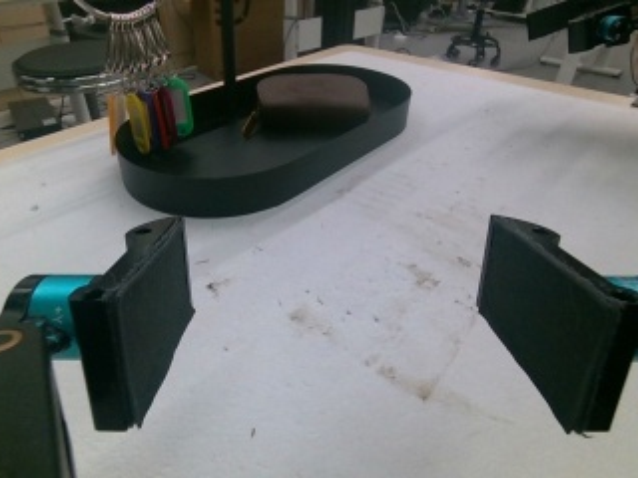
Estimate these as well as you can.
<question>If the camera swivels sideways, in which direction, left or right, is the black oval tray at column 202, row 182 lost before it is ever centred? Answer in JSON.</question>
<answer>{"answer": "right"}</answer>
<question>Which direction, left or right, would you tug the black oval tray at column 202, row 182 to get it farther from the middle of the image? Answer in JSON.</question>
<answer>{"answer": "left"}</answer>
